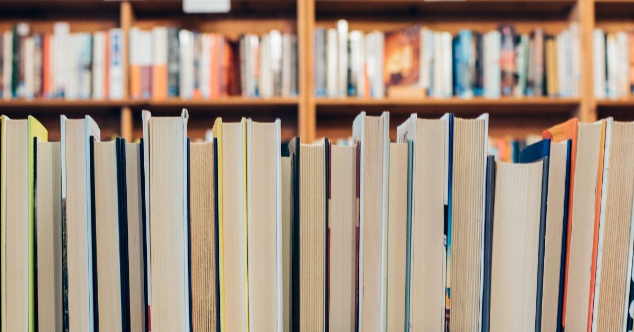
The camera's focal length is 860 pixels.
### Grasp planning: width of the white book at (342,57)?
0.03 m

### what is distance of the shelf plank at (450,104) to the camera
2.65 m

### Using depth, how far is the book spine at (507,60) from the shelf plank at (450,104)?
0.22 m

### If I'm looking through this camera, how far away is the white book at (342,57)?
2.63 m

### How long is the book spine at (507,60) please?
0.21 m

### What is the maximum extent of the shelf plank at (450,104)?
0.81 m

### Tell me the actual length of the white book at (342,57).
0.23 m

